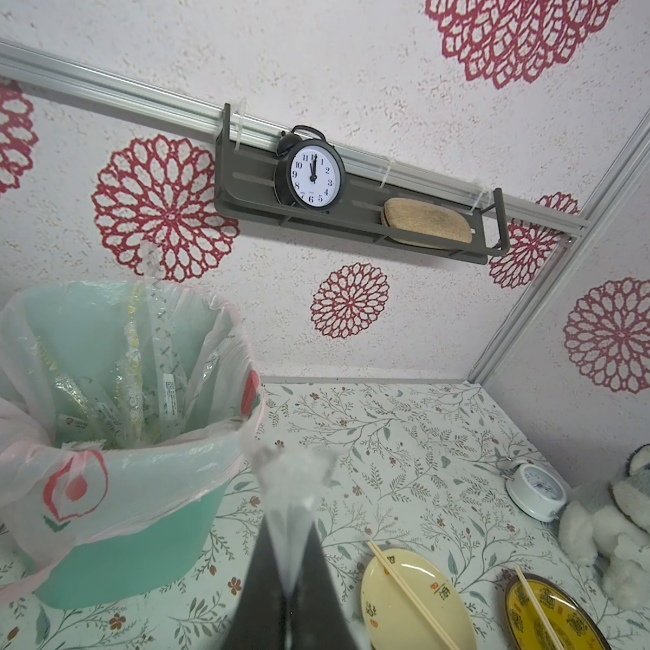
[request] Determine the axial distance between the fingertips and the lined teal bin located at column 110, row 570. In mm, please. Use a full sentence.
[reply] The forward distance from the fingertips along the approach axis to the lined teal bin located at column 110, row 570 is 144 millimeters.
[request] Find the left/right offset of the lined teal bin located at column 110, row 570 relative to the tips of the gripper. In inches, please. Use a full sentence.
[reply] The TCP must translate sideways to align with the lined teal bin located at column 110, row 570, by 6.8 inches left.
